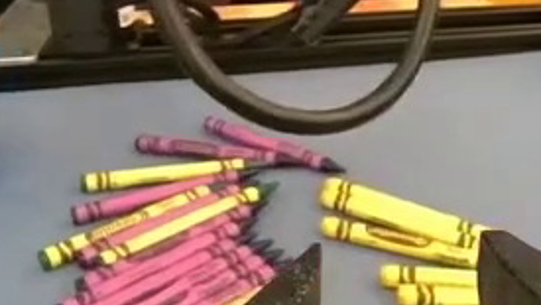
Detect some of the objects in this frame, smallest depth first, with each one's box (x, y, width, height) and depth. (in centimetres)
yellow crayon: [380, 264, 98, 23], 24.8 cm
yellow crayon: [37, 185, 175, 85], 25.8 cm
yellow crayon: [98, 185, 173, 81], 26.0 cm
yellow crayon: [321, 216, 157, 54], 26.6 cm
yellow crayon: [321, 177, 167, 71], 29.3 cm
yellow crayon: [81, 159, 173, 34], 30.8 cm

